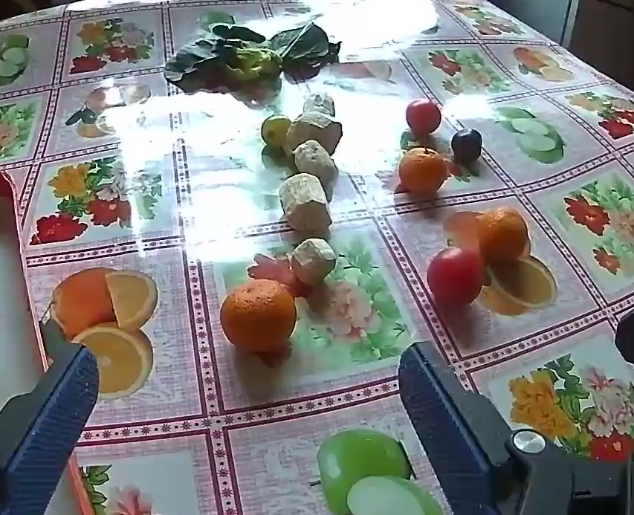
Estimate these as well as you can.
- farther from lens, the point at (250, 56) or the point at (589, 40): the point at (589, 40)
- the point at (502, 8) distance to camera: 153.2 centimetres
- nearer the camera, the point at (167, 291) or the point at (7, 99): the point at (167, 291)
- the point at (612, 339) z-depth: 24.4 centimetres
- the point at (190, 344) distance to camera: 22.7 centimetres
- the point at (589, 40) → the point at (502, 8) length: 46.0 centimetres
